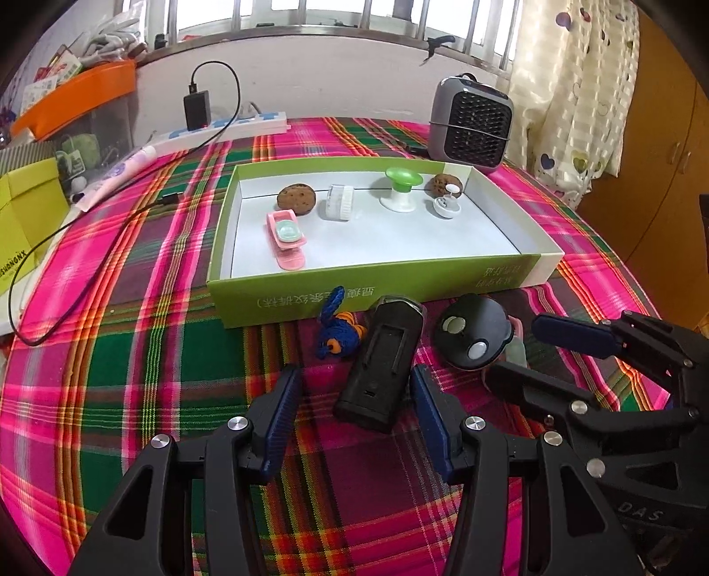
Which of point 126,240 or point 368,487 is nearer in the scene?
point 368,487

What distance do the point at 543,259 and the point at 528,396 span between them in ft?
0.382

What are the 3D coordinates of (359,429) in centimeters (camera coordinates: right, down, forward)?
(0.2, 5.7, 11.3)

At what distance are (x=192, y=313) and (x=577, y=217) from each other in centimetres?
51.9

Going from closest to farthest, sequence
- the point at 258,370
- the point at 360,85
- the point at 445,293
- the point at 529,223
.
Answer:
the point at 258,370 → the point at 445,293 → the point at 529,223 → the point at 360,85

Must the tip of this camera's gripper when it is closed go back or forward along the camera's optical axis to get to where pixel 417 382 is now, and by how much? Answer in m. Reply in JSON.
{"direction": "back", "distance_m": 0.025}

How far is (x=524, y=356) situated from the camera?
12.0cm

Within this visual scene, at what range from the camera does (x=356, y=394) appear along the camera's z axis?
0.106m

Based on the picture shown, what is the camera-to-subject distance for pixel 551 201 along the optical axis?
338 millimetres

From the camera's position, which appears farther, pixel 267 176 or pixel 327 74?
pixel 327 74

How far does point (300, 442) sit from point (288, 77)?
63.4cm

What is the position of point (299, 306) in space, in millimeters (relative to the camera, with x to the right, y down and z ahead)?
(-28, 3, 139)

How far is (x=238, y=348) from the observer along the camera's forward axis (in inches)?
5.22

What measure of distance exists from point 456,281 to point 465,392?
6.4cm

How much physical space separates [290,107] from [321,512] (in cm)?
65.5

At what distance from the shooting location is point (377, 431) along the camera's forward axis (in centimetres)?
11.3

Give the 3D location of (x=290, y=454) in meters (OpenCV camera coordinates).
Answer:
(-0.028, 0.066, 0.102)

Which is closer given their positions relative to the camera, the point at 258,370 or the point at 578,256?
the point at 258,370

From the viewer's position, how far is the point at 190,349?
12.8 centimetres

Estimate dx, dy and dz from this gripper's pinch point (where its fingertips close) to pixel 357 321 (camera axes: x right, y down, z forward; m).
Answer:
(0.002, -0.023, 0.019)

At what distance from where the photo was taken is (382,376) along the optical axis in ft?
0.365

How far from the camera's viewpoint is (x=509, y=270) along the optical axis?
0.158 m

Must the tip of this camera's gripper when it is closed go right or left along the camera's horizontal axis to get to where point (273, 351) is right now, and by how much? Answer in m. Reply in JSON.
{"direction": "left", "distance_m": 0.041}

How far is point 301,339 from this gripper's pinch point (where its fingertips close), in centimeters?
3.3

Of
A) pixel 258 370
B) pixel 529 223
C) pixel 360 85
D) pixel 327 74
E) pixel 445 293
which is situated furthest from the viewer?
pixel 360 85

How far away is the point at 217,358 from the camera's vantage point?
0.128 metres

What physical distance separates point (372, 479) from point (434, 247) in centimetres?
16.6
